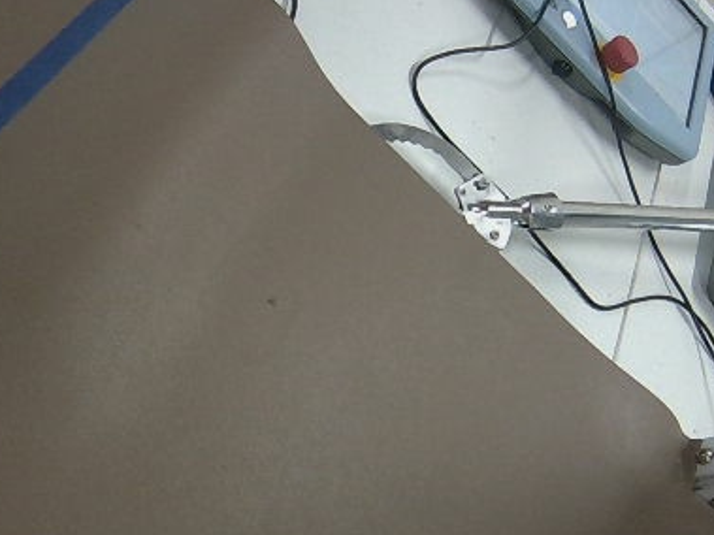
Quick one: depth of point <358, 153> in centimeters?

40.6 cm.

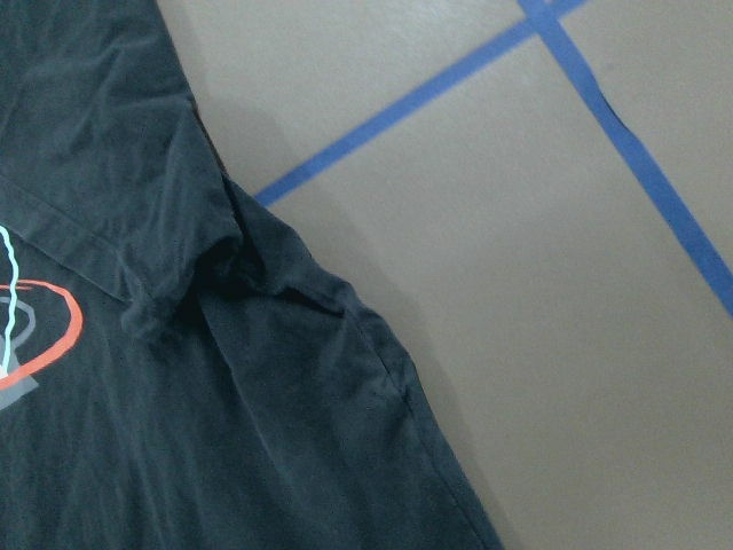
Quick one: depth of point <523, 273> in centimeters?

23.6 cm.

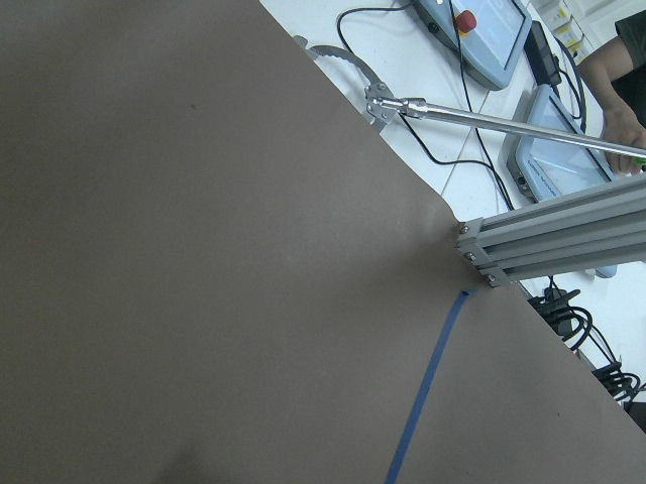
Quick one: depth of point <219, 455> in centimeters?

27.7 cm.

